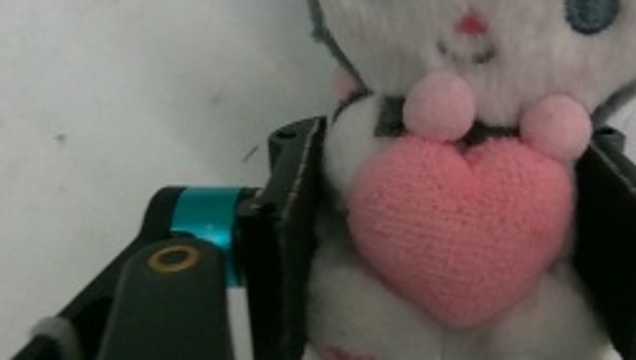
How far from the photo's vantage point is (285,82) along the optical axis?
127mm

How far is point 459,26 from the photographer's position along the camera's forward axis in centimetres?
5.9

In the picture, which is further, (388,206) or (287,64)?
(287,64)

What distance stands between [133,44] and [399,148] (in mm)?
88

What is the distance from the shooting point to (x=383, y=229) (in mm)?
68

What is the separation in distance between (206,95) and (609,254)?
91 millimetres

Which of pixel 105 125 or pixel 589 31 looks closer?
pixel 589 31

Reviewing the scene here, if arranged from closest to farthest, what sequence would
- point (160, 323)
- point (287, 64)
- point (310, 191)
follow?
point (160, 323)
point (310, 191)
point (287, 64)

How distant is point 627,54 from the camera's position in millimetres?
62

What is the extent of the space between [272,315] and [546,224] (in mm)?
37

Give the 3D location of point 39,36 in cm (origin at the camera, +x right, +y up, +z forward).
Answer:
(-6.5, 3.4, 13.6)

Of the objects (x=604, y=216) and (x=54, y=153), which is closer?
(x=604, y=216)

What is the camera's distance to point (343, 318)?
0.076m

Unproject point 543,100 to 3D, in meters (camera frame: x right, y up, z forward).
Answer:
(0.027, 0.009, 0.062)

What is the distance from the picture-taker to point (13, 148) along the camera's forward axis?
0.447 ft

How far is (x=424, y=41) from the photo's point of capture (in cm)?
6.2

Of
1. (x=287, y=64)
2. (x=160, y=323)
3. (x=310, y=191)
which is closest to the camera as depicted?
(x=160, y=323)

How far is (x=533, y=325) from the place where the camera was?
0.074m

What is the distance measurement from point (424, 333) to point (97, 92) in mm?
97

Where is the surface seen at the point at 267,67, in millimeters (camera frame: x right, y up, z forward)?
(-11, 26, 127)

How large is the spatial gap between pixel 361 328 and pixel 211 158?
0.218 feet

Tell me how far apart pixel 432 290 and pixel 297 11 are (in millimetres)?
81

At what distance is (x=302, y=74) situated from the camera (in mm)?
126
